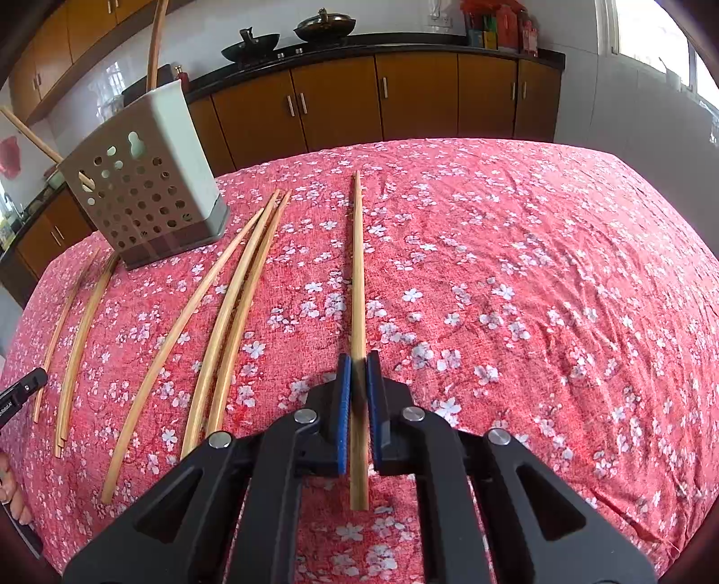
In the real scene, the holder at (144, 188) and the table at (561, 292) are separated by 0.308 meters, point to point.
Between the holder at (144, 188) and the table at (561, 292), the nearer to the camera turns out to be the table.
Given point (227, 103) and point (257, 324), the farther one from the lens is point (227, 103).
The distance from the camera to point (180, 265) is 0.202 meters.
